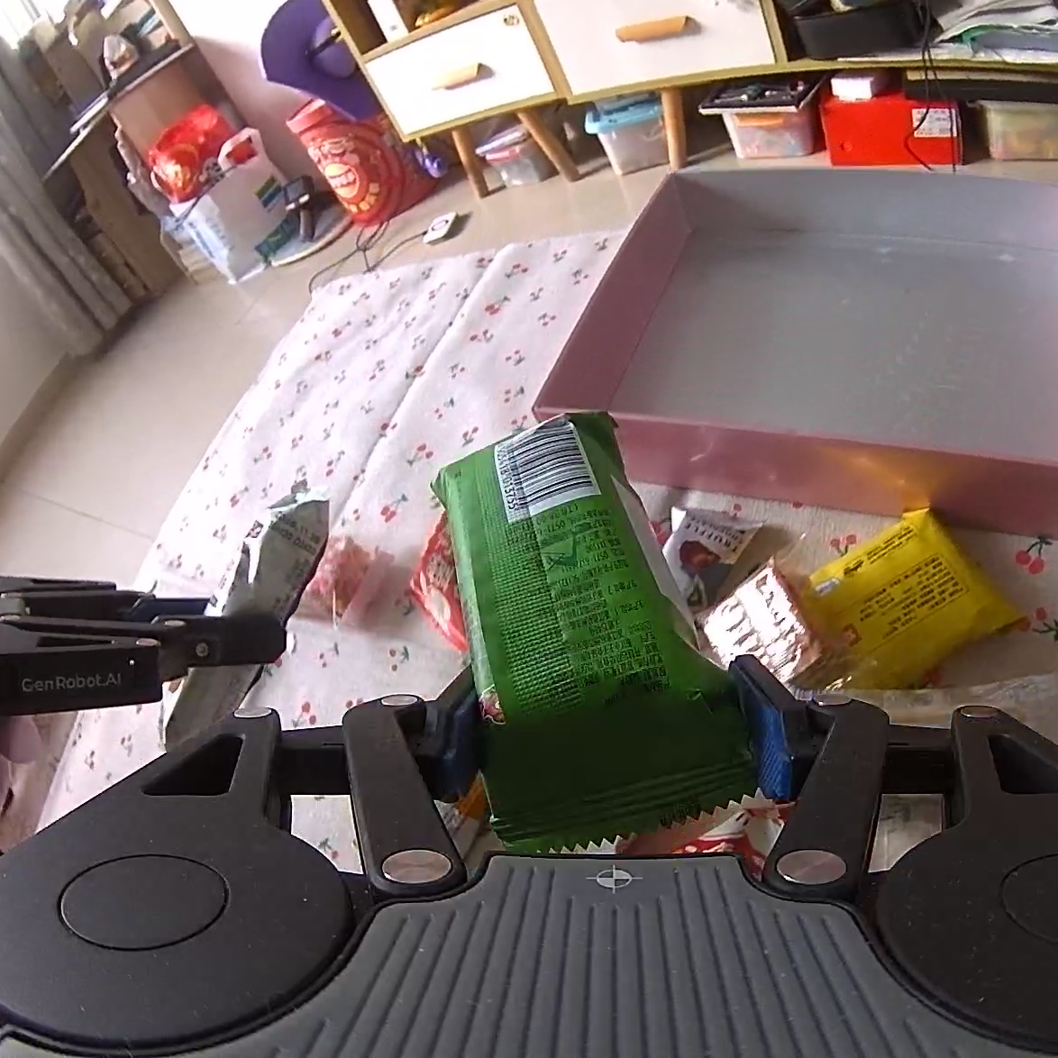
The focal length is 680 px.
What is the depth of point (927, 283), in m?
0.31
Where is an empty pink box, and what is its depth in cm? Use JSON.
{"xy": [849, 446], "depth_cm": 22.2}
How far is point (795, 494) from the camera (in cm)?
25.9
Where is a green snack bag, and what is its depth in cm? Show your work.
Location: (579, 608)
Edge pixels: (471, 657), (683, 606)
Apparent size = sqrt((683 - 471)^2 + (657 - 606)^2) = 218 px
True size: about 3.8 cm
Distance from the camera = focal length * true size / apparent size = 680 * 3.8 / 218 = 11.9 cm
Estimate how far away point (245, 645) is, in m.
0.20
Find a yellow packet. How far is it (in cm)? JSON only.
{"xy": [912, 599], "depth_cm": 20.6}
